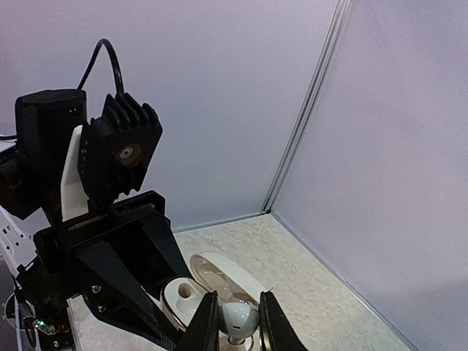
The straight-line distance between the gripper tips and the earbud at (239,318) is 0.009 m.
